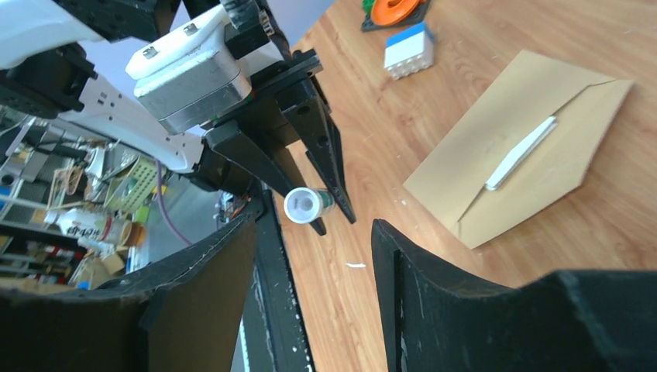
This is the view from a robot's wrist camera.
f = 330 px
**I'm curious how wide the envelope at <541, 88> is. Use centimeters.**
roughly 21.9 centimeters

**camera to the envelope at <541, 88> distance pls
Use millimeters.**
I'd estimate 367 millimeters.

